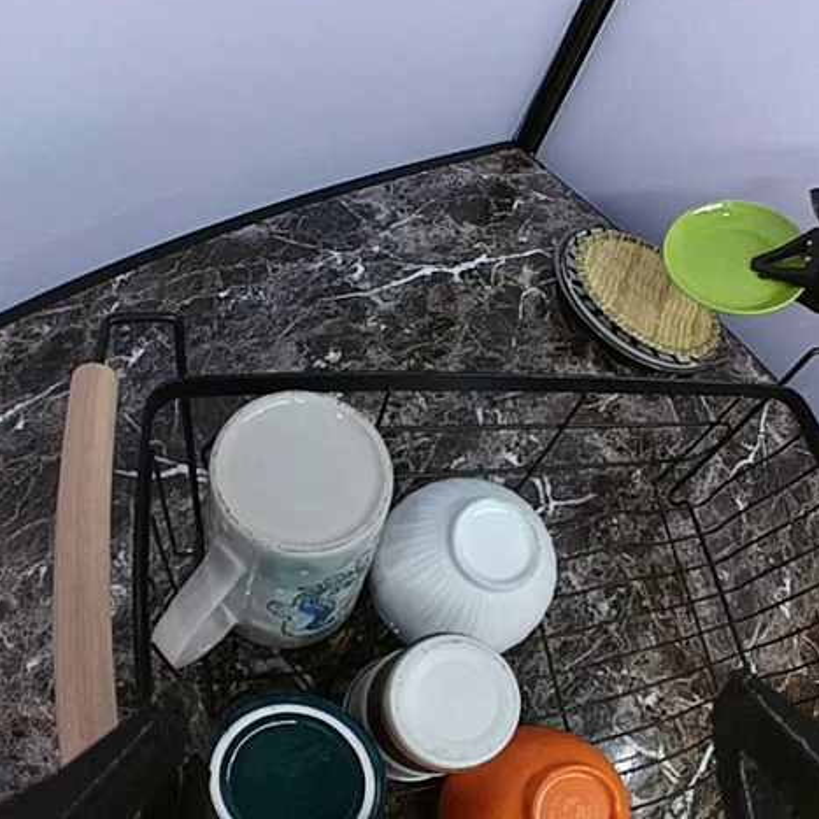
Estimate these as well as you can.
1. How much should the hand move in the plane at right angles to the fingers to point right at the orange bowl at x=551, y=776? Answer in a sentence.
Slide 2.0 inches to the right and 7.8 inches down.
2. Are the jaws nearer the patterned mug at x=300, y=469 or the white bowl at x=465, y=563? Tell me briefly.
Should be the patterned mug.
3. How far forward must the end effector still travel before its fingertips draw level with the orange bowl at x=551, y=776? Tell me briefly.
Roughly 4.0 inches.
